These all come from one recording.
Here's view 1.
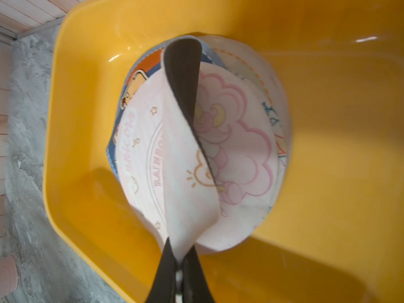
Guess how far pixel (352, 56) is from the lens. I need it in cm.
14.0 cm.
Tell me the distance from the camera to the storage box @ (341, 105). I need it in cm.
14.3 cm.
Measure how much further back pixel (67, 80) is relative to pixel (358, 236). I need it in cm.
4.6 cm.
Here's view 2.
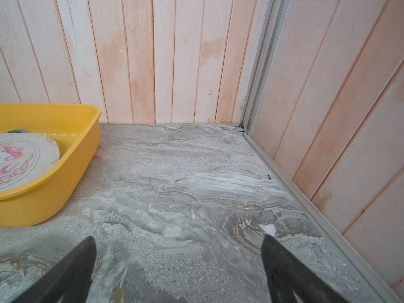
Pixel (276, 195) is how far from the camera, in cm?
30.1 cm.
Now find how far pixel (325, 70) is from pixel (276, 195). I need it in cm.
23.4 cm.
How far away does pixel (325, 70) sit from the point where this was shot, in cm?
34.0 cm.
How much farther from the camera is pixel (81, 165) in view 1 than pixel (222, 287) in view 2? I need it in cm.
4.3 cm.
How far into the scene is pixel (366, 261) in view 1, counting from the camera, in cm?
14.1 cm.
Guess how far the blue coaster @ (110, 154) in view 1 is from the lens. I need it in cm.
21.0 cm.
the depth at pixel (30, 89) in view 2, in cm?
38.4 cm.
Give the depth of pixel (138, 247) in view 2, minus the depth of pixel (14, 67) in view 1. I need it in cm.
-21.9 cm.
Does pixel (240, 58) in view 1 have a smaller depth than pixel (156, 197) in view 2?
Yes.
